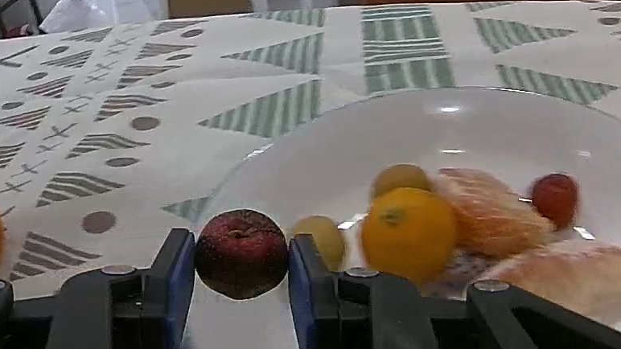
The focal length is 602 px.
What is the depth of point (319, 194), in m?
0.263
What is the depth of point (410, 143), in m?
0.273
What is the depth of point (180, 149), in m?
0.340
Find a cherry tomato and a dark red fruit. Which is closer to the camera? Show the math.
Cherry tomato: pixel (555, 197), depth ≈ 22.3 cm
Dark red fruit: pixel (241, 252), depth ≈ 12.3 cm
Comparison: 12.3 < 22.3
Answer: dark red fruit
